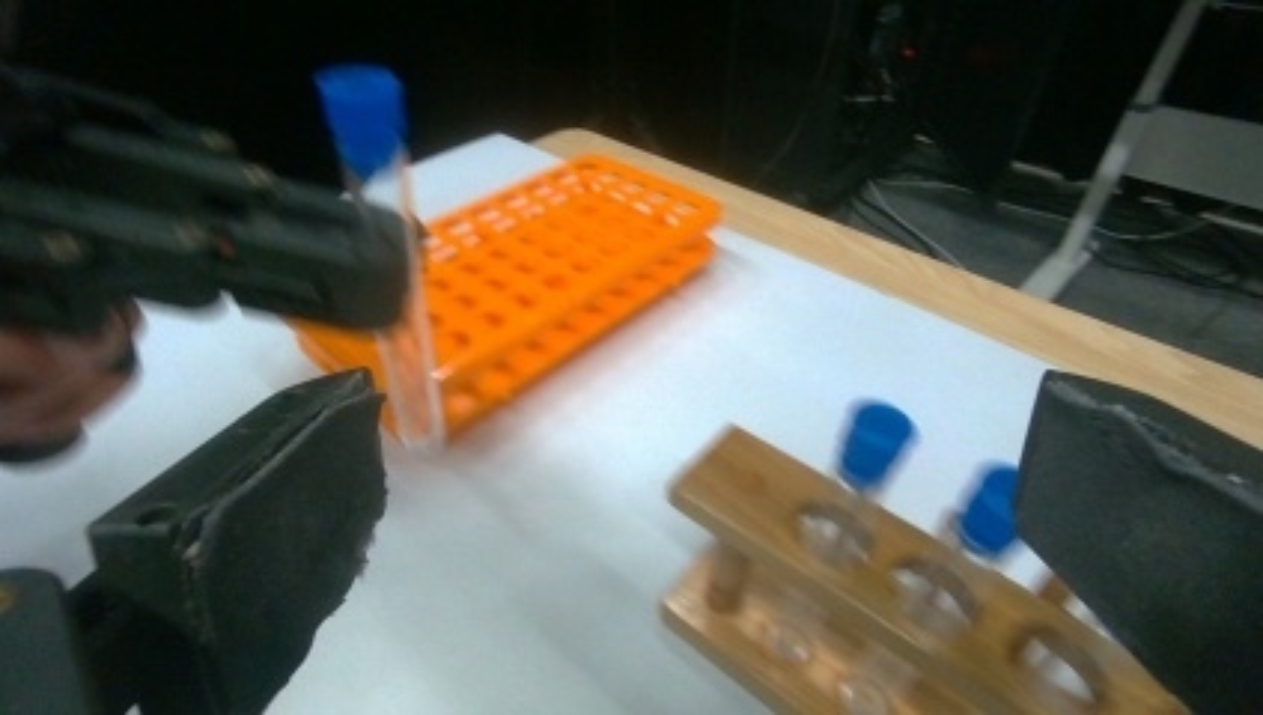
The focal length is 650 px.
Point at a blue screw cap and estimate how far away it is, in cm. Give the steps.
Location: (361, 90)
Edges: (353, 67), (381, 164)
Size in the image = √((381 - 353)² + (164 - 67)²) = 101 px
Real size ≈ 2.2 cm
Depth = focal length · real size / size in the image = 650 · 2.2 / 101 = 14.2 cm
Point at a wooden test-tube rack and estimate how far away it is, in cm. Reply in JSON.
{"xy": [743, 493], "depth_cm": 19.5}
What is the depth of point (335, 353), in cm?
30.9
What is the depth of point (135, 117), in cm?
17.6
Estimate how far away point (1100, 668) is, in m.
0.15
